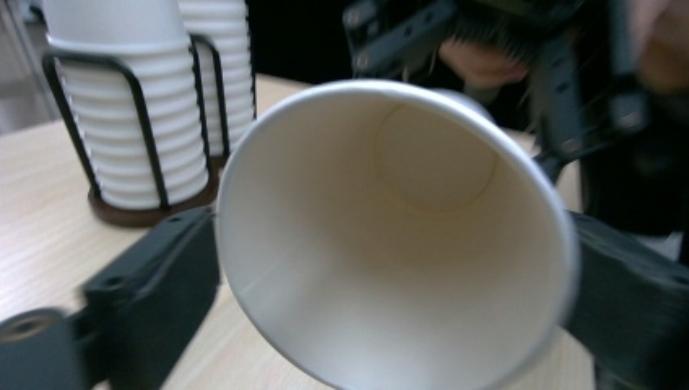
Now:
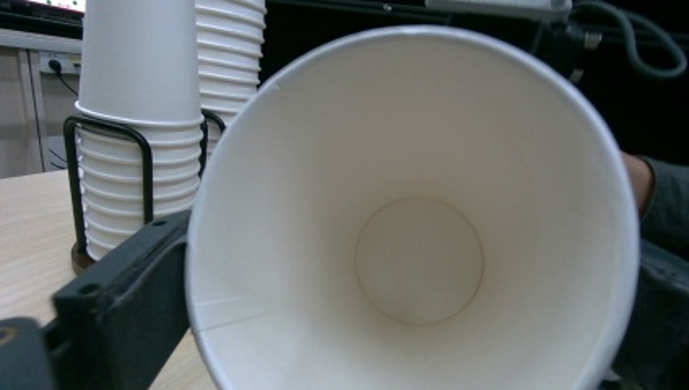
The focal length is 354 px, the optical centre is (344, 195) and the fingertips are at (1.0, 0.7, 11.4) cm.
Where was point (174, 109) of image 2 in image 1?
[156, 32]
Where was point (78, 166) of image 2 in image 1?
[70, 109]
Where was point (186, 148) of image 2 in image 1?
[177, 76]
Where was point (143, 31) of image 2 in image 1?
out of view
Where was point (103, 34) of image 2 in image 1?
out of view
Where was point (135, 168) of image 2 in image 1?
[127, 104]
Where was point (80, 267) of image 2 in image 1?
[100, 209]
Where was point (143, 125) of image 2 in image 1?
[126, 55]
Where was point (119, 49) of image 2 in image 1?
out of view
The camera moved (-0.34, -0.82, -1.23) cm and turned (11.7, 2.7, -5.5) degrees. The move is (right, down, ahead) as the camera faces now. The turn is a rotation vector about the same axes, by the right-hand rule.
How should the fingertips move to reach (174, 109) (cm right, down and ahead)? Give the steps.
Same point in image 1: (156, 32)
Lens distortion: small, but the point shifts too little to triangulate reliably
Depth ~ 25.1 cm
Right of the camera = (x - centre x) * depth / focal length = (174 - 344) * 25.1 / 354 = -12.1 cm
Down from the camera = (y - centre y) * depth / focal length = (109 - 195) * 25.1 / 354 = -6.1 cm
Offset = (right, down, depth) - fingertips = (-12.1, -6.1, 25.1) - (1.0, 0.7, 11.4) = (-13.1, -6.8, 13.7) cm
Between the fingers? no
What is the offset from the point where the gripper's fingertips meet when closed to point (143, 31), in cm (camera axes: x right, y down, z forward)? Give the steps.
Same point in image 1: out of view, so can't triangulate
Depth ~ 22.9 cm
Right of the camera = (x - centre x) * depth / focal length = (143 - 344) * 22.9 / 354 = -13.0 cm
Down from the camera = (y - centre y) * depth / focal length = (31 - 195) * 22.9 / 354 = -10.6 cm
Offset = (right, down, depth) - fingertips = (-13.0, -10.6, 22.9) - (1.0, 0.7, 11.4) = (-14.0, -11.3, 11.5) cm
Between the fingers? no
